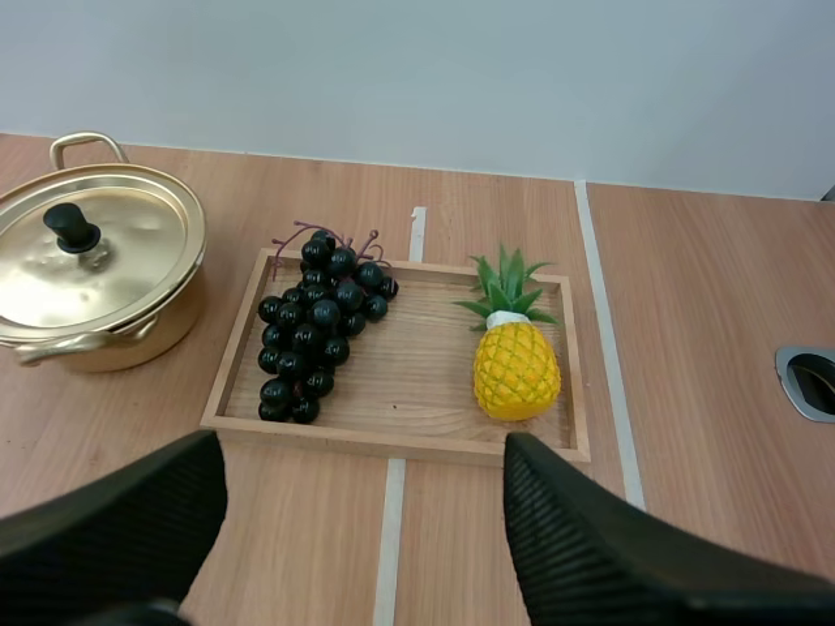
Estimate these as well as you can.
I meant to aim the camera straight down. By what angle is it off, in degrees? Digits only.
35
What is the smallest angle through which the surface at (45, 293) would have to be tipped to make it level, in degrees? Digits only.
7
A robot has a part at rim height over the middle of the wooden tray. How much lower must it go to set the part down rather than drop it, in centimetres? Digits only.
1.6
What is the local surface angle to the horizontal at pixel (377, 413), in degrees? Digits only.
0
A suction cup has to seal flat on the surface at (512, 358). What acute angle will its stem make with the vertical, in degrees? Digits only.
17
